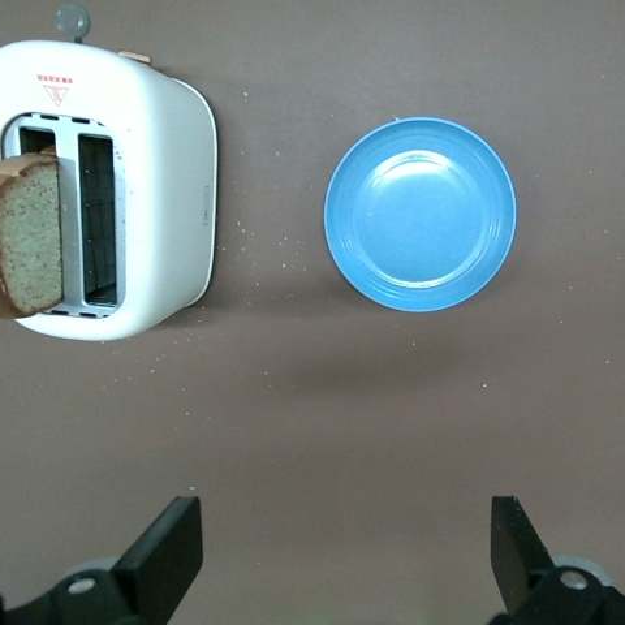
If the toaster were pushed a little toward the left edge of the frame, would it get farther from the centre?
Yes.
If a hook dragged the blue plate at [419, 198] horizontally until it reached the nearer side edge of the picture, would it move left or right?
Right.
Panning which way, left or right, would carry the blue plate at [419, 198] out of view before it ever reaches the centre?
Left.
